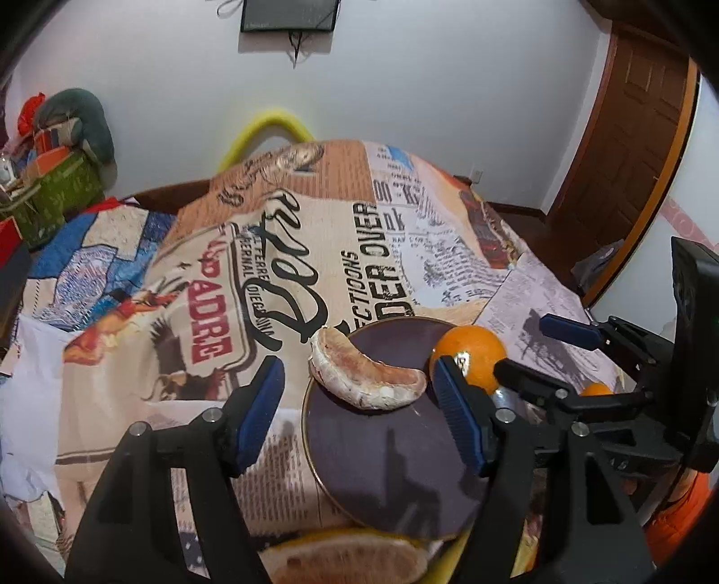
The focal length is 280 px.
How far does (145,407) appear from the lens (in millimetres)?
171

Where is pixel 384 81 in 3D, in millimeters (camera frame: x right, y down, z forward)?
(117, -1009, 1060)

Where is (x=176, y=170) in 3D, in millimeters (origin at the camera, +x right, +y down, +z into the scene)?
(-939, -607, 1083)

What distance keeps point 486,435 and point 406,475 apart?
0.437 ft

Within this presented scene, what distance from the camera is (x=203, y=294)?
24.1 cm

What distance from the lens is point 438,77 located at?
1075mm

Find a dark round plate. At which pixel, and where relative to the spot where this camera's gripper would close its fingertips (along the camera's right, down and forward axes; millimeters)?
[382,472], offset (16, 96, 36)

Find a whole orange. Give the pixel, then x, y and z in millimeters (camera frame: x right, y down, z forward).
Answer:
[470, 355], at (82, 49, 191)

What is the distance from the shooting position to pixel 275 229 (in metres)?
0.34

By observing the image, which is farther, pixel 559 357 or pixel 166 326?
pixel 559 357

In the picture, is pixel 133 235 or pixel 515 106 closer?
pixel 133 235

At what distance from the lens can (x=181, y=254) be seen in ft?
1.17

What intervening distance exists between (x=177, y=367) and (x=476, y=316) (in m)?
0.30

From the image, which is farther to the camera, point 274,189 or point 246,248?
point 274,189

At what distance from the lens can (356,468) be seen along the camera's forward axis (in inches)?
6.41

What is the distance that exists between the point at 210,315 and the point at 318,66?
4.097ft

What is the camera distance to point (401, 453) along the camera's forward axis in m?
0.18

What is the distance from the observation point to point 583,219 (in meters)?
1.53

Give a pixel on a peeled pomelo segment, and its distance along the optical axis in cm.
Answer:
(364, 375), 19.7 cm

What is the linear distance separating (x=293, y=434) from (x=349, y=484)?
56mm

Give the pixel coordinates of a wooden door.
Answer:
(629,148)
